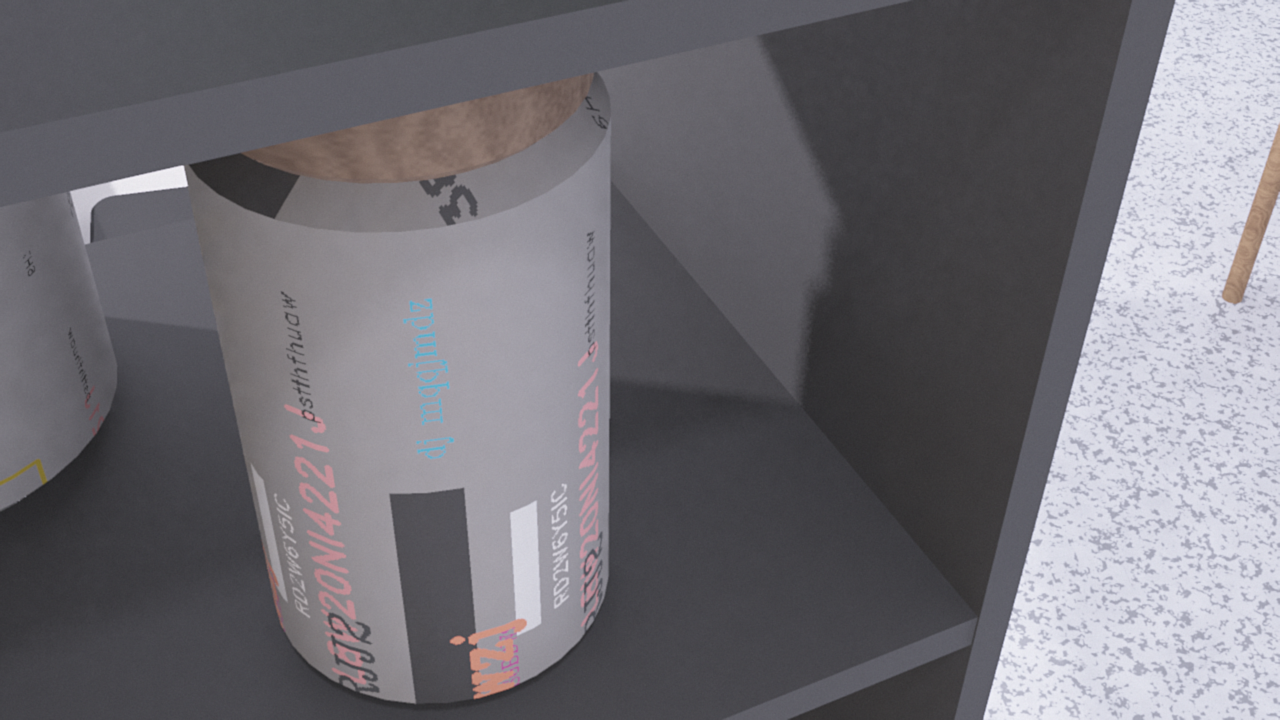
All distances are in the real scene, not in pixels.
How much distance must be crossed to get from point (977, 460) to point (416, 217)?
128 millimetres

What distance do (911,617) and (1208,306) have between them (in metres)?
1.938

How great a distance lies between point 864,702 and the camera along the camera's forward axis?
0.363 metres

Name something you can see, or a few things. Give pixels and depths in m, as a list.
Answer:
- jar [424, 383]: 0.228 m

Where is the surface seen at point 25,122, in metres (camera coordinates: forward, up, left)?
(0.156, 0.024, 0.063)

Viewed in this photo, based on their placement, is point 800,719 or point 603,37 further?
point 800,719

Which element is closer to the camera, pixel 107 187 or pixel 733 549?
pixel 733 549

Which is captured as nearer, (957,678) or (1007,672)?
(957,678)

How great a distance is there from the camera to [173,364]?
358mm

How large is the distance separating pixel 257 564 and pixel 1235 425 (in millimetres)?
1799

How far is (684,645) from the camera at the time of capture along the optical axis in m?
0.297

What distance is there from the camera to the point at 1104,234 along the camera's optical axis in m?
0.246

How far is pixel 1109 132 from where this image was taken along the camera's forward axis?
0.758 ft

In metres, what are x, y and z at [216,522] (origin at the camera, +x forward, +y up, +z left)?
(0.319, -0.034, 0.089)

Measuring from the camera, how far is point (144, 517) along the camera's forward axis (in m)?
0.320

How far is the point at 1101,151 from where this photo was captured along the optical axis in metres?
0.233

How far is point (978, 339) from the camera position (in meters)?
0.276

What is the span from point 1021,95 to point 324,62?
0.125m
